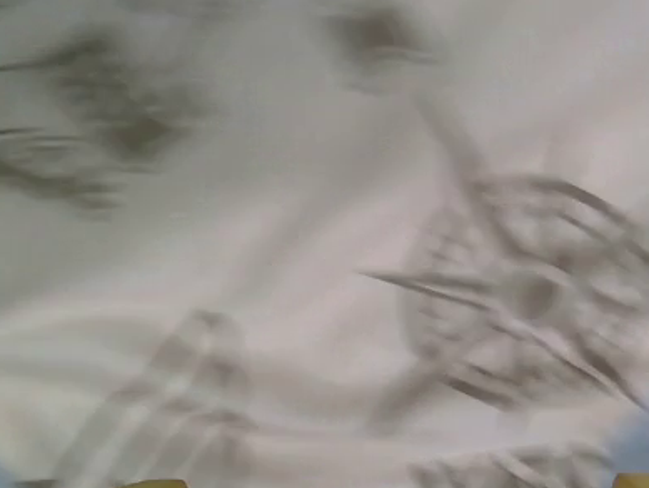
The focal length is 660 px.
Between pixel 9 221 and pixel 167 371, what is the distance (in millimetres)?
52

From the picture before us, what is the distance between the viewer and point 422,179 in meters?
0.17

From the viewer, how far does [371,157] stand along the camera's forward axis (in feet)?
0.56

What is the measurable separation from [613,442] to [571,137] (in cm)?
10.1

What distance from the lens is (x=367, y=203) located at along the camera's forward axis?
17.2cm

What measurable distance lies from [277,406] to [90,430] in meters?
0.05

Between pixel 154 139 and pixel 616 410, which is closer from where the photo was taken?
pixel 154 139

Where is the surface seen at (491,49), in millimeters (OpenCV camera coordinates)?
(43, -50, 168)

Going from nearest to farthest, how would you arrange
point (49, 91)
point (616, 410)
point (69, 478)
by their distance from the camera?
point (49, 91) → point (69, 478) → point (616, 410)

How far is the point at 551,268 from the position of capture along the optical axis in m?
0.18

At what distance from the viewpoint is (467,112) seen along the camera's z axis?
0.17m

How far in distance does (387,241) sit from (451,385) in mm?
48

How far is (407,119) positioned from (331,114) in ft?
0.07

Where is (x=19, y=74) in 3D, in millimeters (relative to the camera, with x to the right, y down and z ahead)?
(-67, -37, 152)

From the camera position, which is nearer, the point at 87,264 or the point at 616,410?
the point at 87,264

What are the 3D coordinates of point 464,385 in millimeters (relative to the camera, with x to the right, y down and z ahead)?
(41, 41, 189)

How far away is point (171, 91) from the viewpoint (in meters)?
0.16

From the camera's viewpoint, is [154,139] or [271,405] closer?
[154,139]

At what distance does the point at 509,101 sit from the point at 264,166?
0.219 ft

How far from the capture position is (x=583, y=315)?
0.19 metres

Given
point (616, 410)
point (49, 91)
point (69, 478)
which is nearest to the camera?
point (49, 91)

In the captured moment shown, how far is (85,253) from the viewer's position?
0.535 feet

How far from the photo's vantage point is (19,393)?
168mm
